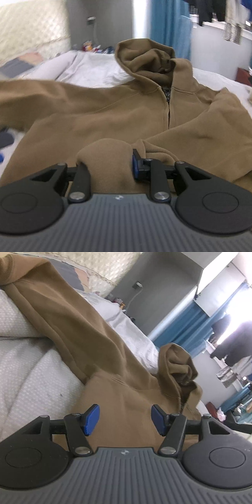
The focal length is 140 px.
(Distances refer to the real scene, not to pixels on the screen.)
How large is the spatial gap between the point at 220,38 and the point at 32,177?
2.348 m

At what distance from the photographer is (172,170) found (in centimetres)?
8.8

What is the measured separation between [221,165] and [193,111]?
0.184 metres

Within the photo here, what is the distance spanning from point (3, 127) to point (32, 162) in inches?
7.76

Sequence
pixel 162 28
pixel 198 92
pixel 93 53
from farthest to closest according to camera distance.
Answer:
pixel 162 28 → pixel 93 53 → pixel 198 92

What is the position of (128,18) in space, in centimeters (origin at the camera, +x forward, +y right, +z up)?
(108.6, 3.6, 100.2)

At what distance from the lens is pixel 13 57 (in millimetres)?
578

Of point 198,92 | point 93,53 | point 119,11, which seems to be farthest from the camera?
point 119,11

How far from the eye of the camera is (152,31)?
169.3 centimetres

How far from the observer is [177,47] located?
122.2 centimetres

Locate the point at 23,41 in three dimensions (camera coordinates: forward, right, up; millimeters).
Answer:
(604, -626, 513)

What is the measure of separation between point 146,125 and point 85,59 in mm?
578

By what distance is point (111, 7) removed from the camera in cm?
103.5

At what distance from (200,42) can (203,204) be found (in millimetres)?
2238

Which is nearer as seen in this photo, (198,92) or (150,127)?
(150,127)

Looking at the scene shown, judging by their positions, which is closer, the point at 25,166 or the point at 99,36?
the point at 25,166

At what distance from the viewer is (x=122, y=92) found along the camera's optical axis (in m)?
0.434

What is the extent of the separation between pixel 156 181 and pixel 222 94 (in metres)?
0.401

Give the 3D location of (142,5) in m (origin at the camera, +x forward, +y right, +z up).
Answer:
(1.179, 0.200, 1.336)

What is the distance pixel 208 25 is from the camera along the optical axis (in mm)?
1405

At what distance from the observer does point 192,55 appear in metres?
1.775

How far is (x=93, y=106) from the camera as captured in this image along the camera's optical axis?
1.233 ft

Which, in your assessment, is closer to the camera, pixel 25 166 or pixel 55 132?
pixel 25 166
